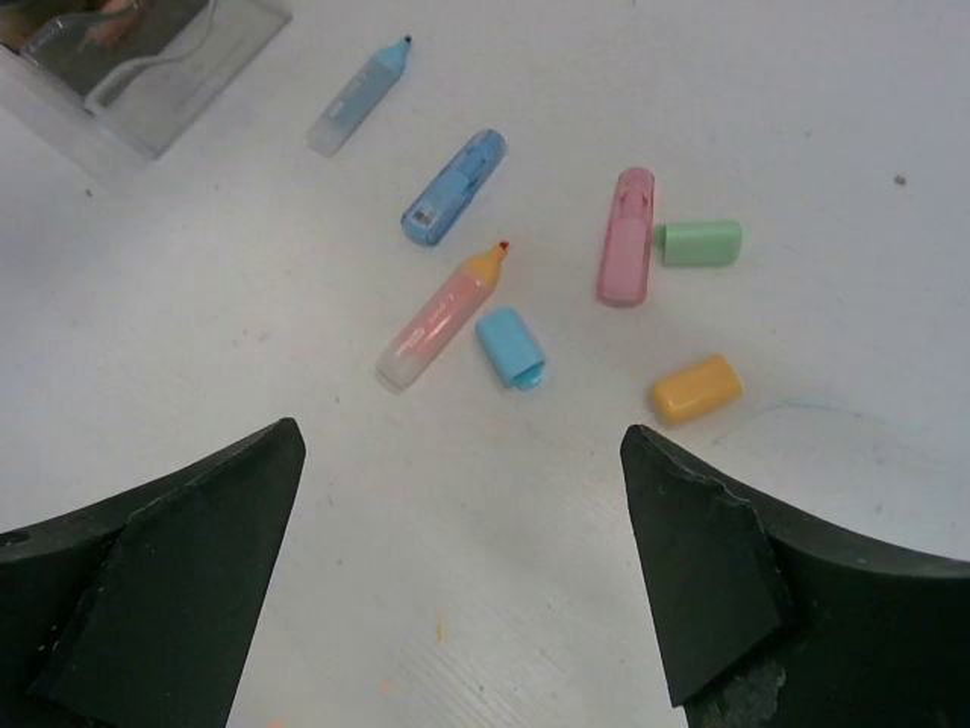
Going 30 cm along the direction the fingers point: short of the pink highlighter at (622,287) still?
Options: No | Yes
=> No
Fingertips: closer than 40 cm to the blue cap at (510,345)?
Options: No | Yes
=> Yes
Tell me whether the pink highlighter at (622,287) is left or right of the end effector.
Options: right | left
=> right
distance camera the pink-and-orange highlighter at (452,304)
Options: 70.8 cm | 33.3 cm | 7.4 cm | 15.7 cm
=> 33.3 cm
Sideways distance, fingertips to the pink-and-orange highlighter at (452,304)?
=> left by 1.3 cm
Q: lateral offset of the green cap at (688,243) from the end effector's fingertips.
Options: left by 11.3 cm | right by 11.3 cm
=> right by 11.3 cm
